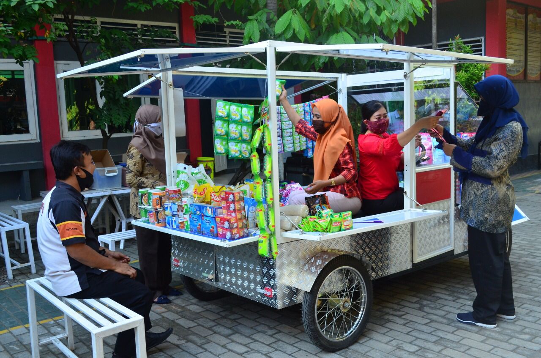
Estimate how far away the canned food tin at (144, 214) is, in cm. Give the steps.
Edges: (142, 205), (145, 222)
True span ≈ 14.9 cm
Span in pixels = √((145 − 142)² + (222 − 205)²) = 17 px
Focal length ≈ 510 px
Distance from the camera = focal length × true span / span in pixels = 510 × 14.9 / 17 = 447.0 cm
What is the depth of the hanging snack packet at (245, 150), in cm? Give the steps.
Edges: (245, 142), (245, 158)
True span ≈ 15.8 cm
Span in pixels = 158 − 142 = 16 px
Distance from the camera = focal length × true span / span in pixels = 510 × 15.8 / 16 = 503.6 cm
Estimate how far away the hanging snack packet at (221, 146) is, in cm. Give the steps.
Edges: (220, 136), (220, 155)
True span ≈ 17.2 cm
Span in pixels = 155 − 136 = 19 px
Distance from the camera = focal length × true span / span in pixels = 510 × 17.2 / 19 = 461.7 cm
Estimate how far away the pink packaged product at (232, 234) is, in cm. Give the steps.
Edges: (217, 233), (248, 234)
True span ≈ 21.6 cm
Span in pixels = √((248 − 217)² + (234 − 233)²) = 31 px
Distance from the camera = focal length × true span / span in pixels = 510 × 21.6 / 31 = 355.4 cm
